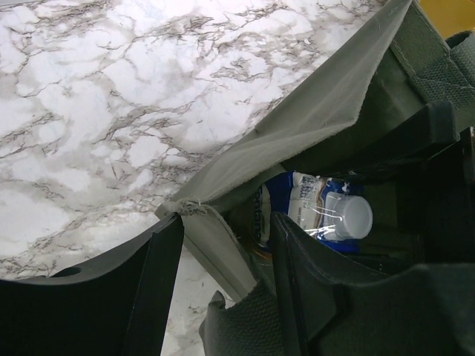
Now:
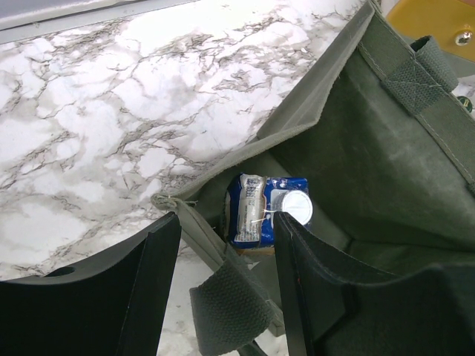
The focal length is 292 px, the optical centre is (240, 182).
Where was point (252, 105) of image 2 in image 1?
[251, 96]
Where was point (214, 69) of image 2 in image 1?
[213, 55]
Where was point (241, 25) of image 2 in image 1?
[243, 10]
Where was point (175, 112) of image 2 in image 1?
[170, 98]
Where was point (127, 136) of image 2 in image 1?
[117, 122]
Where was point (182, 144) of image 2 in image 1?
[176, 134]
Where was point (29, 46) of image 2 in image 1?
[8, 14]
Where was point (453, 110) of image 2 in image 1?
out of view
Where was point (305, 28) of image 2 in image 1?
[309, 18]
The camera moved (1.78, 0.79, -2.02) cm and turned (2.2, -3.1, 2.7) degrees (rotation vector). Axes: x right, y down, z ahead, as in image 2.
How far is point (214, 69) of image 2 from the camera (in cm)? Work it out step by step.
Same point in image 1: (213, 55)
Lens distortion: small
Corrected for the turn = (213, 55) rotated by (-2.2, 3.1, -2.7) degrees = (224, 70)
Parallax in x = 224 - 214 = 10 px
Pixels from centre = 224 - 240 = -16 px
Depth = (focal length × move right - pixels from centre × move ahead) / parallax = (292 × 1.78 - (-16) × (-2.02)) / 10 = (519.76 - 32.32) / 10 = 487.44 / 10 = 48.7 cm
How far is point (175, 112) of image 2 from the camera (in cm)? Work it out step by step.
Same point in image 1: (170, 98)
Lens distortion: small
Corrected for the turn = (170, 98) rotated by (-2.2, 3.1, -2.7) degrees = (184, 114)
Parallax in x = 184 - 175 = 9 px, too small to triangulate
Estimated depth ≈ 47.1 cm
